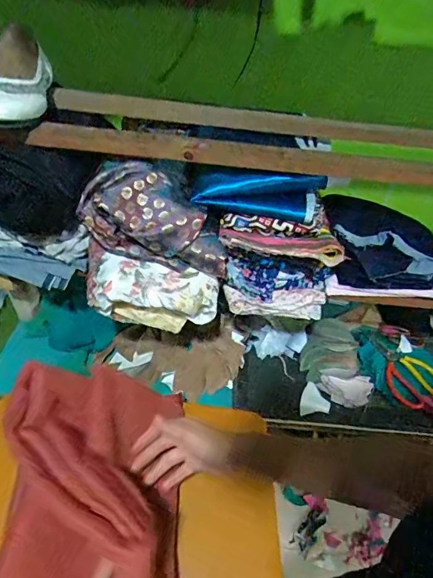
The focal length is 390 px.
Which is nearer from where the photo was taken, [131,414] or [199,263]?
[131,414]

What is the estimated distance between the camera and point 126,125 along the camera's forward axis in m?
0.71

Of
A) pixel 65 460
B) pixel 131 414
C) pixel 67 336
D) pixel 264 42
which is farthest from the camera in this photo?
pixel 67 336

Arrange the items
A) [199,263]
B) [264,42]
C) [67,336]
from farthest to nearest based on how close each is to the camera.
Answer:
[67,336], [264,42], [199,263]

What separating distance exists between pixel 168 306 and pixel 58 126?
0.30m

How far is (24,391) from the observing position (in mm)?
503

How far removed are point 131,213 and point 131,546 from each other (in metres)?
0.40

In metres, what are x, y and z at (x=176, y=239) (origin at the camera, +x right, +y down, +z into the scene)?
(-0.059, -0.073, 0.575)

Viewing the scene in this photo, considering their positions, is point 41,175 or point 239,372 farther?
point 239,372

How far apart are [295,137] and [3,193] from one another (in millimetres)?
487

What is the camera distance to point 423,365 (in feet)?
2.89

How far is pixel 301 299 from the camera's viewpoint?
2.192ft

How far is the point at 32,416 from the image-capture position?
19.03 inches

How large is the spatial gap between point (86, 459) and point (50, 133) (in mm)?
435

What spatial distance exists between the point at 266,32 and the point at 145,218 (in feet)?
1.63

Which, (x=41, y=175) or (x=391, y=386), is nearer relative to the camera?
(x=41, y=175)

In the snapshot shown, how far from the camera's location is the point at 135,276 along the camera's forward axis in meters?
0.60

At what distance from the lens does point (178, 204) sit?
569 millimetres

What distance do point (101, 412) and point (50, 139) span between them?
38.8 cm

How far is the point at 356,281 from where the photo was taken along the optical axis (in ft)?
2.22

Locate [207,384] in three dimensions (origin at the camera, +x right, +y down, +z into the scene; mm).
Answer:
(-19, 203, 827)

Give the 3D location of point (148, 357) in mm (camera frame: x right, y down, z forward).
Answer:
(-148, 150, 844)

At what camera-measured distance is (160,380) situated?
833mm
